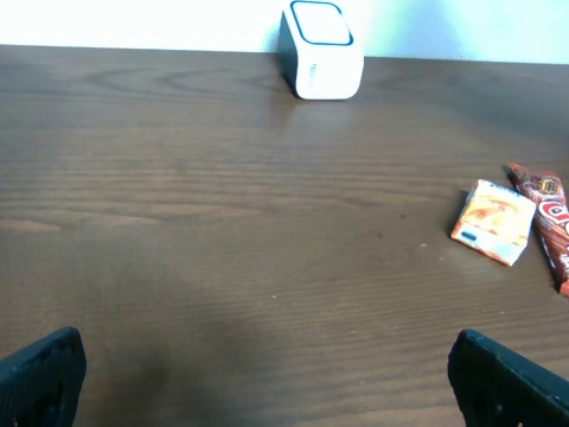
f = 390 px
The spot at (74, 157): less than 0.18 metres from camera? no
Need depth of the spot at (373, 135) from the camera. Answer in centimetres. It's 46.0 centimetres away.
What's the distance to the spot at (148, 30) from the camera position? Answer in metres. It's roughly 0.527 metres from the lens.
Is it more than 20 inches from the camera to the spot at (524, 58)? yes
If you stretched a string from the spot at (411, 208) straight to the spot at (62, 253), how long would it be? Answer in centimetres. Looks like 30.2 centimetres.
